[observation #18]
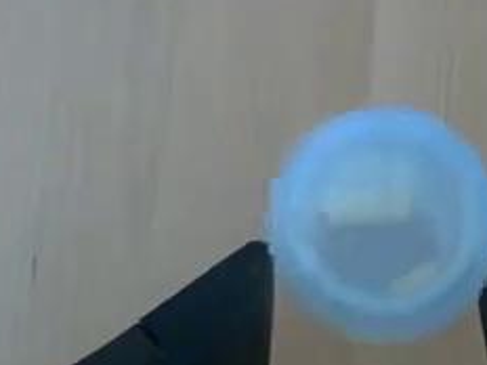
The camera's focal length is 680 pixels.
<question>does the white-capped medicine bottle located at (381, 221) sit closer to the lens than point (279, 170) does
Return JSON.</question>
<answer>{"estimate": true}</answer>
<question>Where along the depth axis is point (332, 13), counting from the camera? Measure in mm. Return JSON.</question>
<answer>{"estimate_mm": 158}</answer>
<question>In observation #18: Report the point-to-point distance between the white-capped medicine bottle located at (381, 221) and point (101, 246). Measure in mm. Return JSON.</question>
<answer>{"estimate_mm": 78}</answer>
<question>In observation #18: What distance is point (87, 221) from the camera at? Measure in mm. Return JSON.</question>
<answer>{"estimate_mm": 159}</answer>
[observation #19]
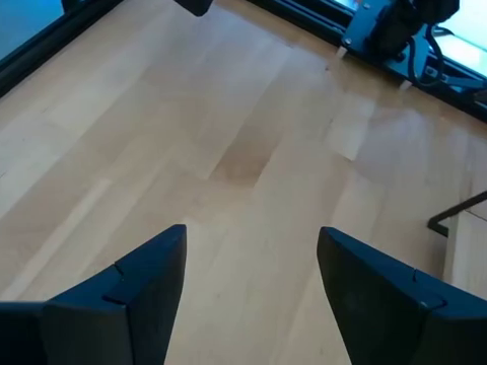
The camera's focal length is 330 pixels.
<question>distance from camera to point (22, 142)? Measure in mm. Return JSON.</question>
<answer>{"estimate_mm": 328}</answer>
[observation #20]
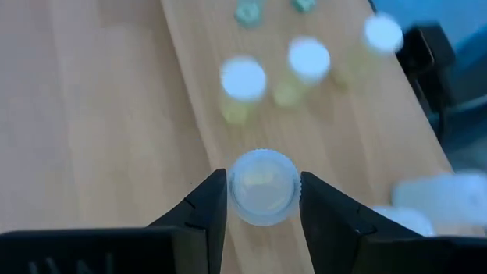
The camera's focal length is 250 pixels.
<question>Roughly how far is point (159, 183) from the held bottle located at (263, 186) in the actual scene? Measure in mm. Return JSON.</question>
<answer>{"estimate_mm": 158}</answer>
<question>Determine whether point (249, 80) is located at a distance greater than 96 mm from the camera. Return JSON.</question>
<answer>{"estimate": true}</answer>
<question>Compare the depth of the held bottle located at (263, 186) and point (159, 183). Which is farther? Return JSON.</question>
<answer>{"estimate": "point (159, 183)"}</answer>
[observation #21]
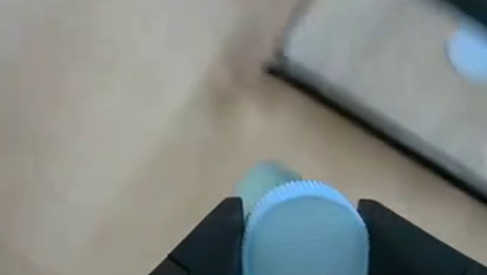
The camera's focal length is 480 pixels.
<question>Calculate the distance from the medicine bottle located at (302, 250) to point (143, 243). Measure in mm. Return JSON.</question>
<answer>{"estimate_mm": 207}</answer>
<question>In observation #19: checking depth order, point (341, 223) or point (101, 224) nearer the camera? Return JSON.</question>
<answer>{"estimate": "point (101, 224)"}</answer>
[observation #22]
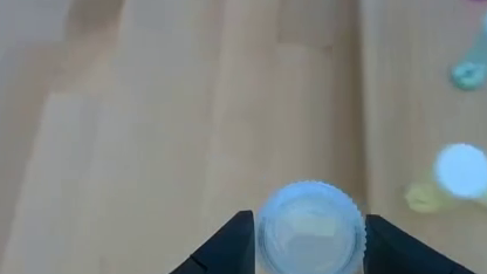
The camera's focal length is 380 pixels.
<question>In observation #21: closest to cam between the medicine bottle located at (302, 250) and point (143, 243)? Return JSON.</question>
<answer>{"estimate": "medicine bottle located at (302, 250)"}</answer>
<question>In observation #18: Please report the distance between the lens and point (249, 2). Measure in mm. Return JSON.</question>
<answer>{"estimate_mm": 162}</answer>
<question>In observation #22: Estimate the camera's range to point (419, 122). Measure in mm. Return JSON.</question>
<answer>{"estimate_mm": 247}</answer>
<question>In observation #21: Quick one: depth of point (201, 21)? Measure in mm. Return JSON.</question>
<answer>{"estimate_mm": 290}</answer>
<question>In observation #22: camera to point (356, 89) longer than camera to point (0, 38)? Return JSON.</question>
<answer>{"estimate": false}</answer>
